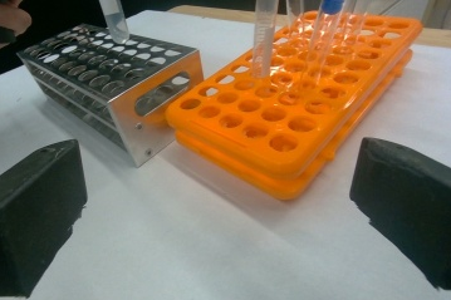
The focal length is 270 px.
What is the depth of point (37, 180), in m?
0.07
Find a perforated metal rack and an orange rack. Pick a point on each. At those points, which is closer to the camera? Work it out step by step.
Perforated metal rack: pixel (116, 83), depth ≈ 23.2 cm
Orange rack: pixel (269, 124), depth ≈ 19.2 cm
Depths: 19.2 < 23.2
Closer: orange rack
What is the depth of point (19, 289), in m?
0.06
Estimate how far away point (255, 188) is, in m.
0.21
